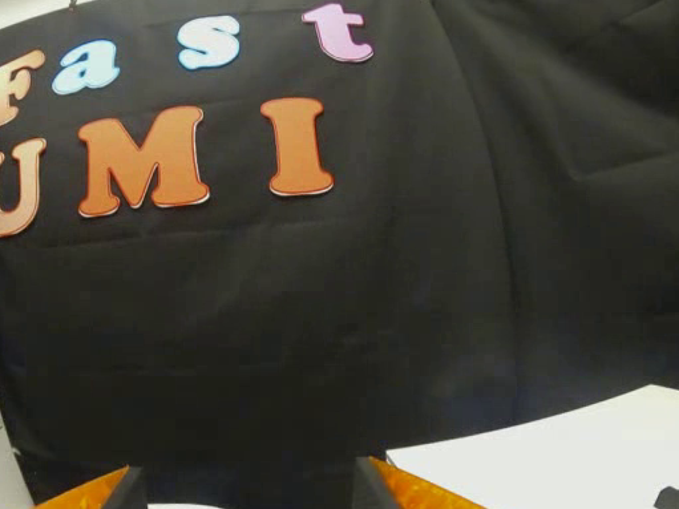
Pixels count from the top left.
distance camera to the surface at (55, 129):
1.15 m
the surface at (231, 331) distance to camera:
1.12 m
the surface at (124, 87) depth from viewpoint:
1.17 m
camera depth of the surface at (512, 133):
1.16 m
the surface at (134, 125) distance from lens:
1.16 m
